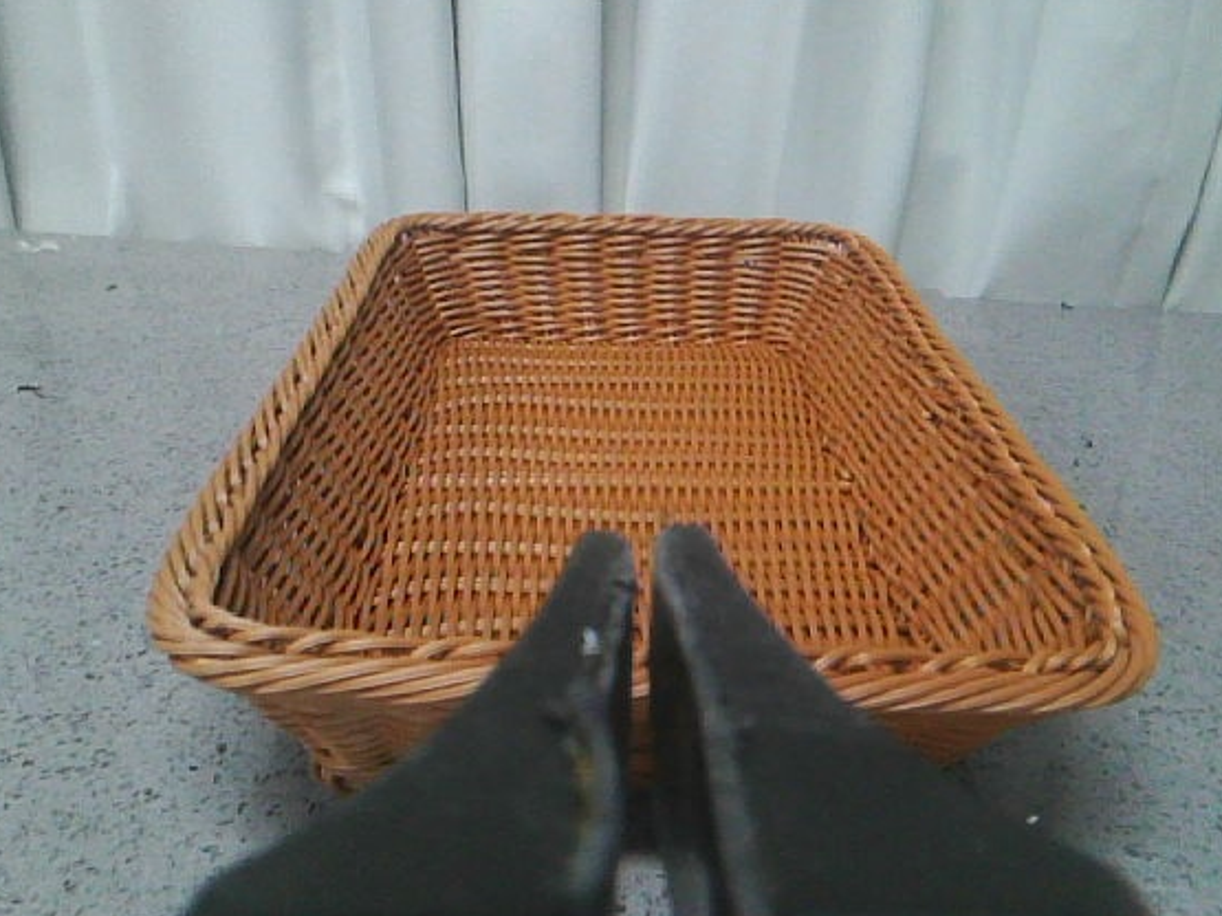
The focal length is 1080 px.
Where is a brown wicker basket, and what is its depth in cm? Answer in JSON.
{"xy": [333, 373], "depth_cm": 38.2}
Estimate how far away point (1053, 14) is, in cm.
59.2
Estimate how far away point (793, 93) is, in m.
0.617
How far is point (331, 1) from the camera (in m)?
0.608
